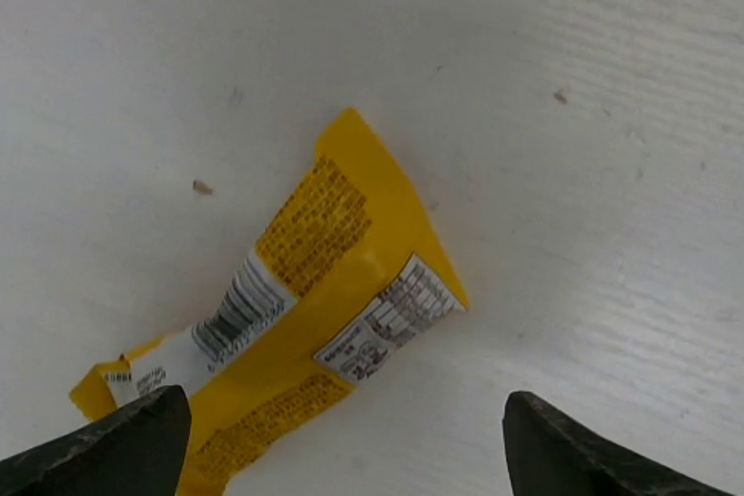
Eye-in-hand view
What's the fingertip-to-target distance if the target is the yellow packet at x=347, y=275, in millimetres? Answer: 34 millimetres.
